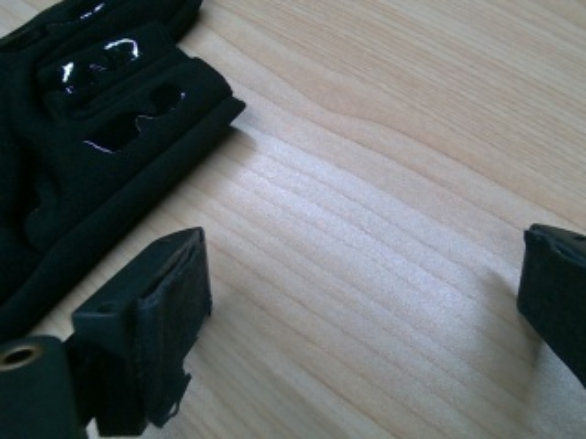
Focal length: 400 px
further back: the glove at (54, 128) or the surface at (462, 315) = glove at (54, 128)
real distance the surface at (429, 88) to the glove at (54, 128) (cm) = 12.0
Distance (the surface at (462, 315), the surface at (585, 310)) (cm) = 3.7
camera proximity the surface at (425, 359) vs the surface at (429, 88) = surface at (425, 359)
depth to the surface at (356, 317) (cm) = 10.1
